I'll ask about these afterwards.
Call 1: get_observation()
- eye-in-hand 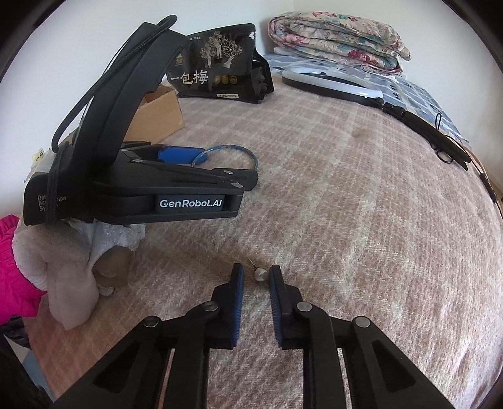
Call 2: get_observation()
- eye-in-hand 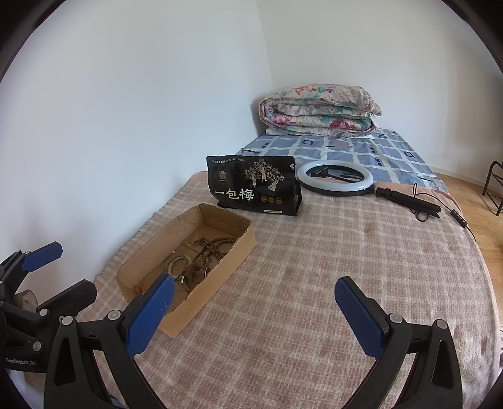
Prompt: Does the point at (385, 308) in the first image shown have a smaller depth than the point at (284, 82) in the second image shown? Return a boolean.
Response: true

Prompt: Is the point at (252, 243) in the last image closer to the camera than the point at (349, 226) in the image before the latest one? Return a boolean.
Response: false

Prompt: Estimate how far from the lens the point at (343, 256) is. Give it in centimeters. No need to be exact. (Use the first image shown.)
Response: 13 cm

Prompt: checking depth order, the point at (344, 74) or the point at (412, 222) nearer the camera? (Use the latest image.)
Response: the point at (412, 222)

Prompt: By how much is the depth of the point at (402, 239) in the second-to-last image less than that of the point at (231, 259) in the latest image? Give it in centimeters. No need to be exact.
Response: 20 cm

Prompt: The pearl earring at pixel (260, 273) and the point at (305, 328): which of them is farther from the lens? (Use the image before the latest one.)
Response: the pearl earring at pixel (260, 273)

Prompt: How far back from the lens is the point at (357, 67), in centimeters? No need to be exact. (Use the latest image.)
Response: 97 cm

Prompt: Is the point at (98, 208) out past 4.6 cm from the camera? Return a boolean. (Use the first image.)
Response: true

